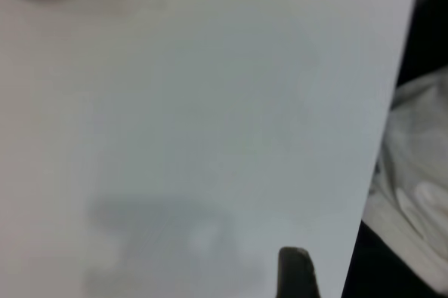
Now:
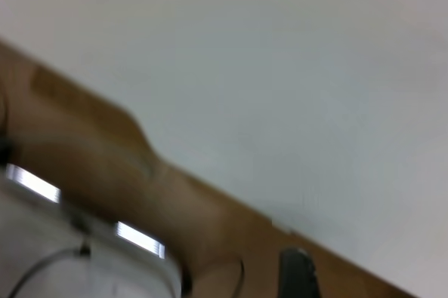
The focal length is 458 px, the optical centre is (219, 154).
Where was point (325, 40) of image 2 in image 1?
[70, 128]
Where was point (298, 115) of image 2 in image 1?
[47, 219]
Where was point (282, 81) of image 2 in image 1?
[21, 182]
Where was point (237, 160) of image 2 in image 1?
out of view
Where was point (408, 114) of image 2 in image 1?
[173, 198]
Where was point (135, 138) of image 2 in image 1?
out of view
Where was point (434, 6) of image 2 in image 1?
[185, 81]
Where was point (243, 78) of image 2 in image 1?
out of view
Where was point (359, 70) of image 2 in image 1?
[114, 158]
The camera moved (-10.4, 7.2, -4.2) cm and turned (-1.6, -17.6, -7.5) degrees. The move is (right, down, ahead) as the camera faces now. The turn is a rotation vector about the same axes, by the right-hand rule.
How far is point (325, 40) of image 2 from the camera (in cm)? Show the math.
Match in image 1: (70, 128)
Lens distortion: small
Without the rotation = (70, 128) rotated by (1.6, 17.6, 7.5) degrees = (220, 107)
Shift in x = 220 - 325 = -105 px
Pixels from centre = 220 - 219 = 1 px
Depth = (focal length * move right - pixels from centre * move ahead) / shift = (458 * (-10.4) - 1 * (-4.2)) / (-105) = (-4763.2 - (-4.2)) / (-105) = -4759 / (-105) = 45.3 cm
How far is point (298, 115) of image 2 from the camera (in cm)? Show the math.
Match in image 1: (47, 219)
Lens distortion: small
Without the rotation = (47, 219) rotated by (1.6, 17.6, 7.5) degrees = (189, 190)
Shift in x = 189 - 298 = -109 px
Pixels from centre = 189 - 219 = -30 px
Depth = (focal length * move right - pixels from centre * move ahead) / shift = (458 * (-10.4) - (-30) * (-4.2)) / (-109) = (-4763.2 - 126) / (-109) = -4889.2 / (-109) = 44.9 cm
